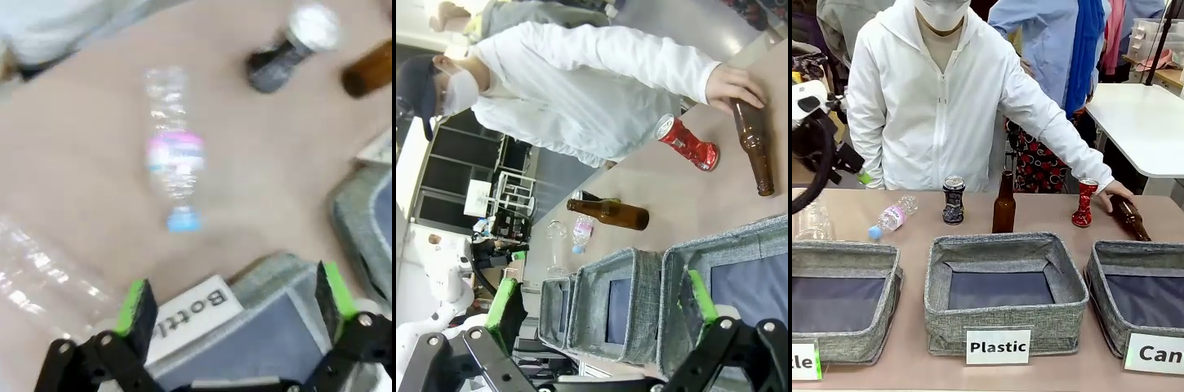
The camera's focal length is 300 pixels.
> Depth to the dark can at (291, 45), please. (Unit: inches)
10.0 inches
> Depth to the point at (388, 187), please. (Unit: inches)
14.7 inches
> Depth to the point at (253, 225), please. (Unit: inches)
13.5 inches
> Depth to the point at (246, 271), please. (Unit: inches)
13.3 inches
